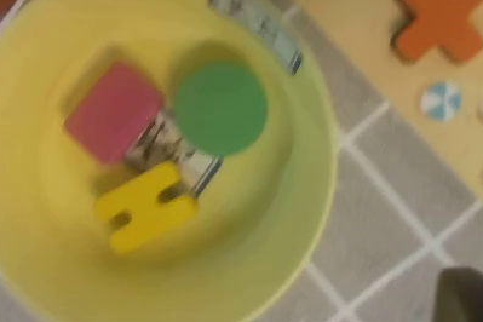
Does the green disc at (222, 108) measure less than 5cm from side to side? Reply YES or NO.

YES

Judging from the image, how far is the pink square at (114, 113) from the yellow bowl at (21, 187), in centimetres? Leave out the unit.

4.3

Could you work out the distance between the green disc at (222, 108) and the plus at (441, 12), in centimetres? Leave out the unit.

8.2

